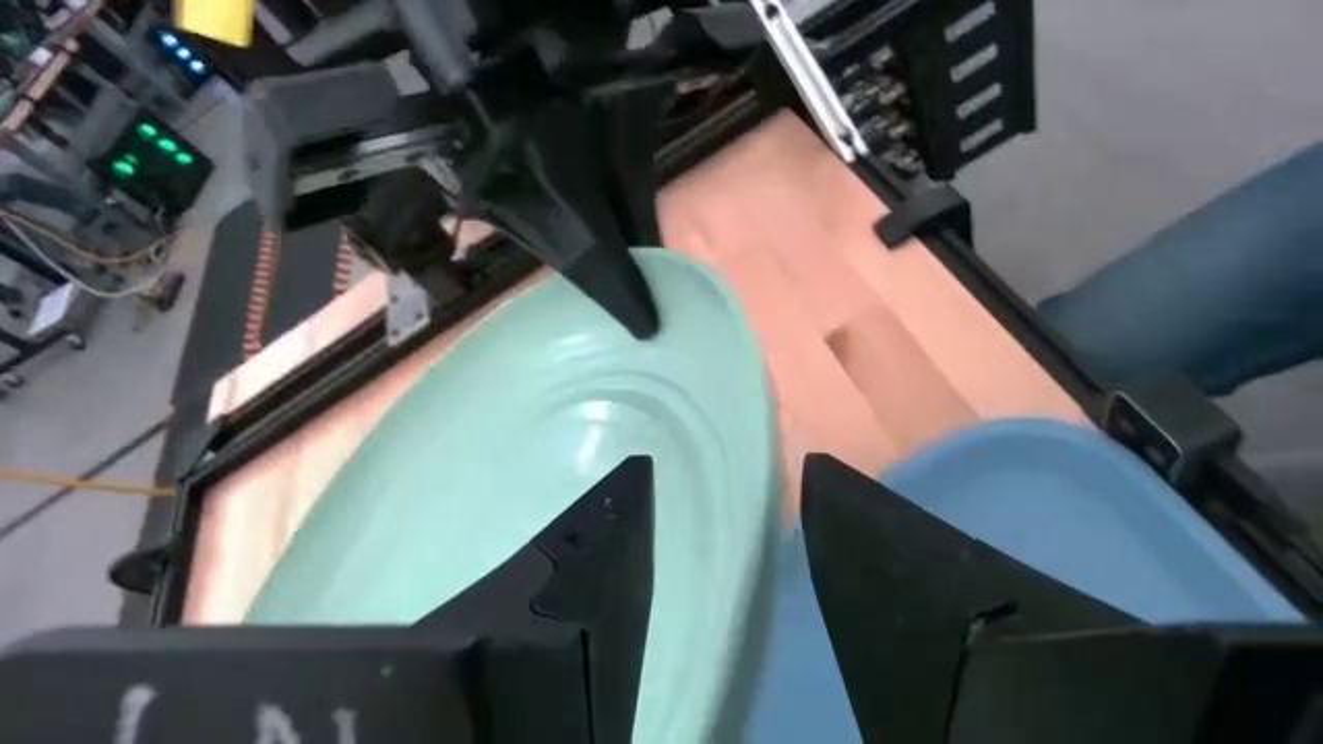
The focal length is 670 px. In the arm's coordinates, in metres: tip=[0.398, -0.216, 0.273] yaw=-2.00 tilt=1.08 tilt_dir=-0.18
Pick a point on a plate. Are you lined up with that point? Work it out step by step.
Plate: at (552, 395)
Where the gripper would land if lowered straight down: (773, 550)
Error right in the picture ≈ -0.087 m
Error up in the picture ≈ 0.093 m
Picture right, in the arm's axes = (cos(yaw), sin(yaw)) = (cos(-2.00), sin(-2.00)) = (-0.416, -0.909)
Picture up, in the arm's axes = (-sin(yaw), cos(yaw)) = (0.909, -0.416)
Move = error right · picture right + error up · picture up = -0.087 · (-0.416, -0.909) + 0.093 · (0.909, -0.416) = (0.121, 0.040) m
New position = tip + move = (0.398, -0.216) + (0.121, 0.040) = (0.519, -0.176) m
Length of the move = √(0.121² + 0.040²) = 0.127 m
Lined up (within 0.02 m)? 0.127 ≥ 0.02, so no
